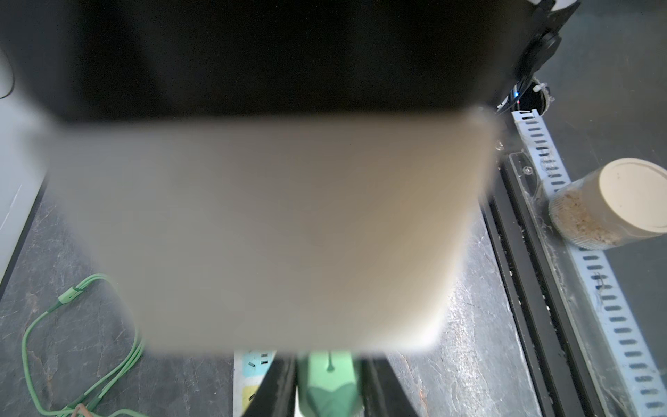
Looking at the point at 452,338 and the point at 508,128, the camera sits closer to the point at 452,338.
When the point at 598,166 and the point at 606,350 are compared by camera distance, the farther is the point at 598,166.
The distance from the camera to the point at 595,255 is 0.291m.
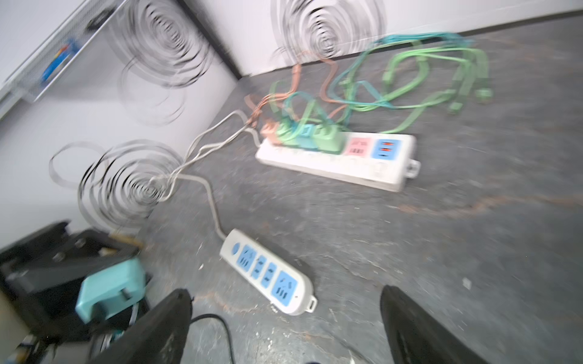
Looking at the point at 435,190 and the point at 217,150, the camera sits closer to the point at 435,190.
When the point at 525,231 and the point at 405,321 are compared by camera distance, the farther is the point at 525,231.
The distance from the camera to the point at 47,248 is 0.189m.
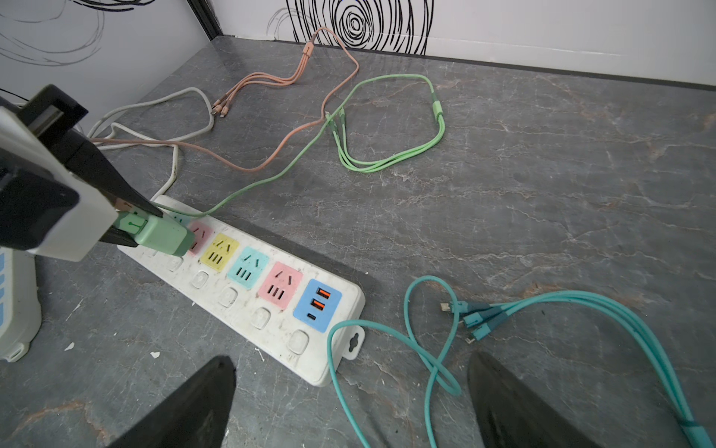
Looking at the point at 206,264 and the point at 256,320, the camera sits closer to the point at 256,320.
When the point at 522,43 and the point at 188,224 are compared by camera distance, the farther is the point at 522,43.
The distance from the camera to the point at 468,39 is 0.401m.
